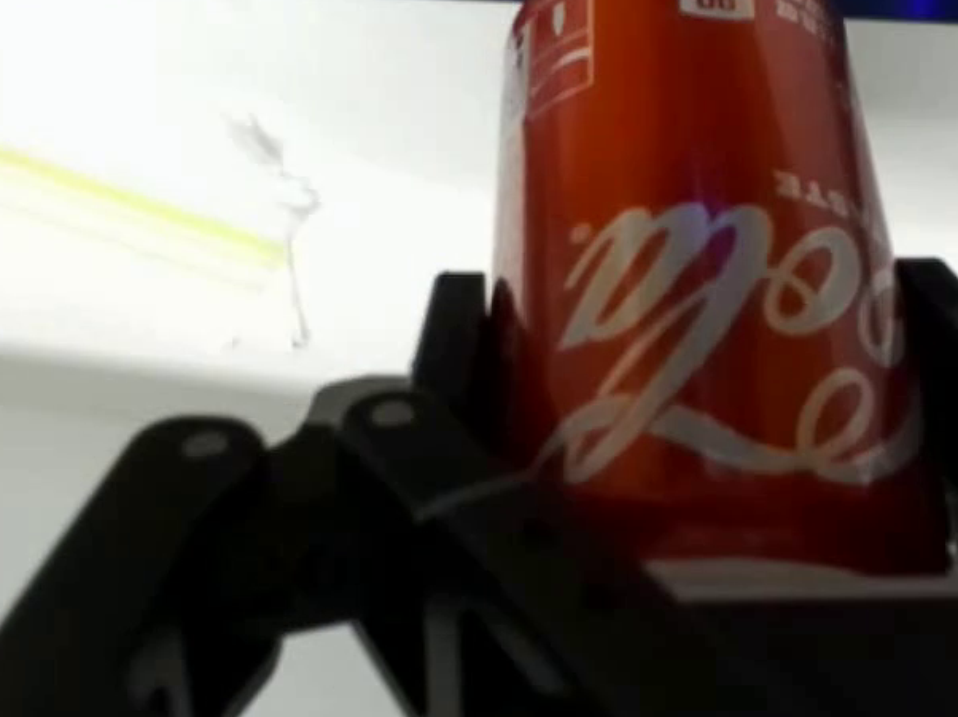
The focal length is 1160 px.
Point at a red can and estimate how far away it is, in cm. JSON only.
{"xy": [691, 307], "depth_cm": 13.4}
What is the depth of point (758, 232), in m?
0.139
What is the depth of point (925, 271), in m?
0.154
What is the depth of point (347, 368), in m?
0.430
